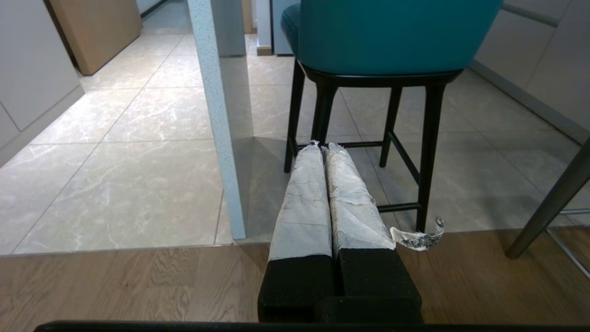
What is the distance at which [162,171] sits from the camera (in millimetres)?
1196

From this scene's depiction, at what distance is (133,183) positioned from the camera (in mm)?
1133

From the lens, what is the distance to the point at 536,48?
4.978ft

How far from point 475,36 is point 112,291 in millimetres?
1051

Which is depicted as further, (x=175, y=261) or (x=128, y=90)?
(x=128, y=90)

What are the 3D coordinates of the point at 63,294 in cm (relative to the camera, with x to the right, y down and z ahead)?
(-63.2, 33.6, 79.7)

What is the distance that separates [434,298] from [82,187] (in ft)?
4.108

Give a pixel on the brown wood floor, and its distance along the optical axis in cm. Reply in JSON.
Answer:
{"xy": [115, 286], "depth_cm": 81.7}

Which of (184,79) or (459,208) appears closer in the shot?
(459,208)

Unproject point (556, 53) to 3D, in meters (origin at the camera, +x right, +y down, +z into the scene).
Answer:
(1.234, -0.556, 1.412)

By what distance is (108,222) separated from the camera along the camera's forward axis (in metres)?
0.987

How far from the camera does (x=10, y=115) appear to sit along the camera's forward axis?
4.129 ft

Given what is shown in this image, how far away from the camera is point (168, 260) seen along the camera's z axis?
2.890 feet

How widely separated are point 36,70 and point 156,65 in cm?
79.4

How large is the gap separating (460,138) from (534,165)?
0.311 metres

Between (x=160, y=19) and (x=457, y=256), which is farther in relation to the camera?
(x=160, y=19)

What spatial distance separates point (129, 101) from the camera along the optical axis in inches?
65.68

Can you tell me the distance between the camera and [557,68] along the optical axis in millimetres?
1415
